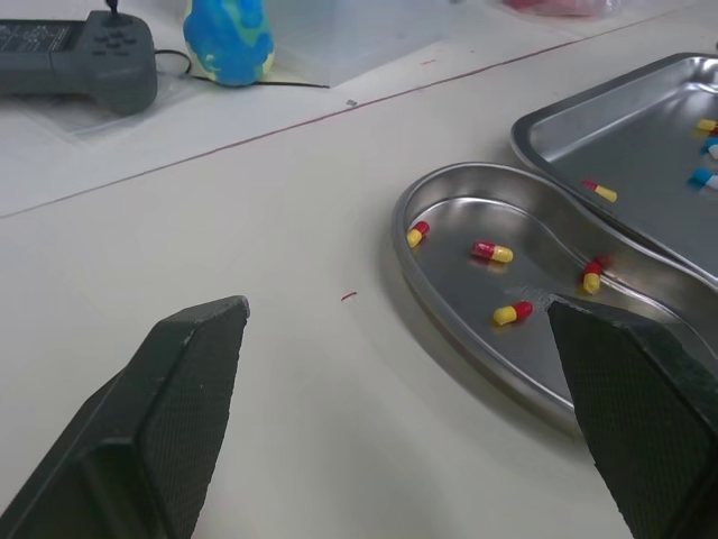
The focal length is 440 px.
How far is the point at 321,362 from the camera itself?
0.176 metres

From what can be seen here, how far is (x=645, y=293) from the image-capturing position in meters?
0.216

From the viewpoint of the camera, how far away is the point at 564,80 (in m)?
0.380

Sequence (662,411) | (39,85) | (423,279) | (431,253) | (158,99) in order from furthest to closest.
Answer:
(158,99)
(39,85)
(431,253)
(423,279)
(662,411)

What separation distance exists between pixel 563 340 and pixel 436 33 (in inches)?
16.03

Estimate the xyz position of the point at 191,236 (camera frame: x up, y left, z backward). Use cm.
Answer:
(1.7, 8.4, -22.0)

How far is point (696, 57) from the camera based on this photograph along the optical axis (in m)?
0.392

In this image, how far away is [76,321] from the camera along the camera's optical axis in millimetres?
181

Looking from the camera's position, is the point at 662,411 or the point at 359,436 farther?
the point at 359,436

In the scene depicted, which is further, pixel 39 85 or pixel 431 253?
pixel 39 85

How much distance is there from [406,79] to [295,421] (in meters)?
0.298

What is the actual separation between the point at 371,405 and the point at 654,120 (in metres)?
0.341

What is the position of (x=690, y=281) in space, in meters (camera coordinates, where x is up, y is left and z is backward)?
(-0.005, -0.154, -0.203)

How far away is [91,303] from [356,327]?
4.49 inches

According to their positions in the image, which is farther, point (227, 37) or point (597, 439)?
point (227, 37)

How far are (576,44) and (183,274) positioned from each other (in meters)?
0.452

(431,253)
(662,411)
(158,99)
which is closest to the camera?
(662,411)

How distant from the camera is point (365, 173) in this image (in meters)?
0.264

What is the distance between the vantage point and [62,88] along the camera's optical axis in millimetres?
269

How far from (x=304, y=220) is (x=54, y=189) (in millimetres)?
138

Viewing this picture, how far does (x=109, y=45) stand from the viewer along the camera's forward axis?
0.275 m

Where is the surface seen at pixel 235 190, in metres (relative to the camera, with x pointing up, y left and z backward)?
(0.045, 0.070, -0.246)

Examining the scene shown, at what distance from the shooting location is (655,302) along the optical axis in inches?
8.37
